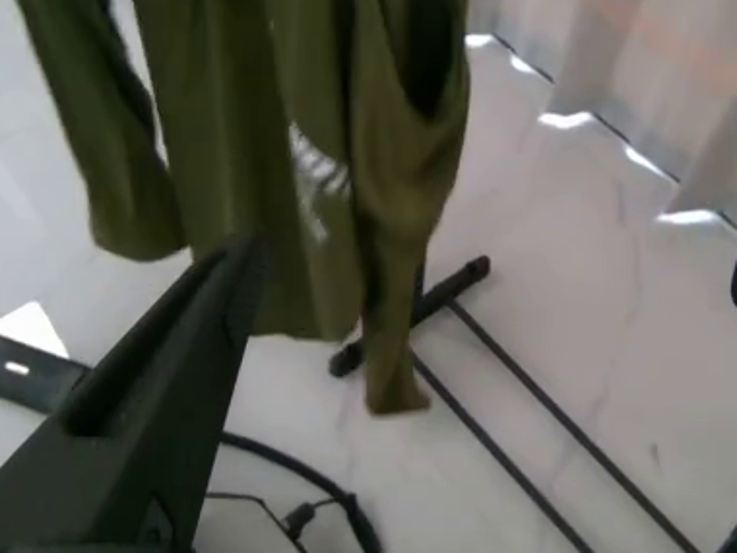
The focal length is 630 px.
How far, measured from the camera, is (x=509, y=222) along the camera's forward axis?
141.6 centimetres

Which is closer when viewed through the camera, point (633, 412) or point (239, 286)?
point (239, 286)

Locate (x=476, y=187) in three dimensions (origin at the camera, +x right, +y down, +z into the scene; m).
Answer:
(0.259, -0.213, 1.472)

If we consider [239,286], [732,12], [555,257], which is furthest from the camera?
[555,257]

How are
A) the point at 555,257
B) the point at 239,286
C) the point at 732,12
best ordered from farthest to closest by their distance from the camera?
the point at 555,257
the point at 732,12
the point at 239,286

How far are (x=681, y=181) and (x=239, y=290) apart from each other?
1446 millimetres

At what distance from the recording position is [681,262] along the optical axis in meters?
1.349

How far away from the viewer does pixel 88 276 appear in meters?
1.306

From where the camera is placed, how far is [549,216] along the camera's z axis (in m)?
1.421

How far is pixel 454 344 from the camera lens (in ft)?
4.123

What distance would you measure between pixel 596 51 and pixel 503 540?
1090 mm

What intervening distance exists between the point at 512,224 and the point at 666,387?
0.484 meters

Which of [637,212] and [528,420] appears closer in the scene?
[528,420]

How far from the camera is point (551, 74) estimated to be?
5.344 feet

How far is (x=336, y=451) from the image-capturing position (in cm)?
115.3

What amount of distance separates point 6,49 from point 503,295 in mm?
1365

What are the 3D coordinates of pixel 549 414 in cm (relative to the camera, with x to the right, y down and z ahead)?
(34.8, 26.3, 117.4)

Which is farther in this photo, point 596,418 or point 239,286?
point 596,418

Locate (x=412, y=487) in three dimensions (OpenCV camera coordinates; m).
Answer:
(0.080, 0.370, 1.113)

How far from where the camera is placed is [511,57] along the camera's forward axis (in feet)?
5.639

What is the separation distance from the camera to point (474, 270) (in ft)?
4.316

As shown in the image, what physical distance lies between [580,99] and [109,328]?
1.191 metres

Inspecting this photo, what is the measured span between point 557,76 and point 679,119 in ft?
1.045
